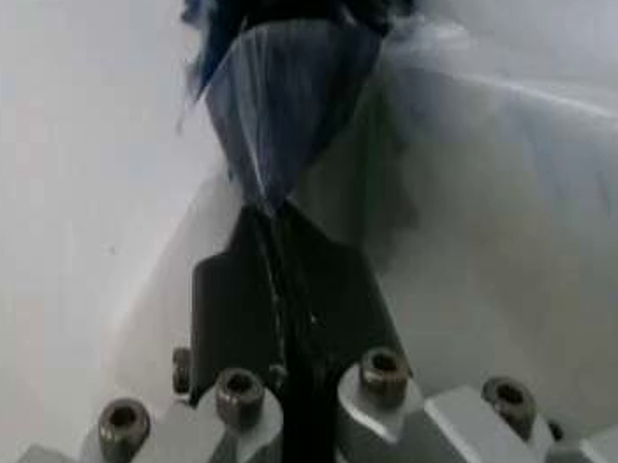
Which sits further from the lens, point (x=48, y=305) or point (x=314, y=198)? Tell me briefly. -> Checking point (x=314, y=198) against point (x=48, y=305), the farther from the camera turns out to be point (x=48, y=305).
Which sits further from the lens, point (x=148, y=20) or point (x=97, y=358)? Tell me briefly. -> Checking point (x=97, y=358) against point (x=148, y=20), the farther from the camera turns out to be point (x=97, y=358).
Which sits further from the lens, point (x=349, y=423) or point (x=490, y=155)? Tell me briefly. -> Checking point (x=490, y=155) against point (x=349, y=423), the farther from the camera turns out to be point (x=490, y=155).
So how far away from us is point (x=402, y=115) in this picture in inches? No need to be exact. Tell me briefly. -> Point (x=402, y=115) has a depth from the camera of 6 inches.
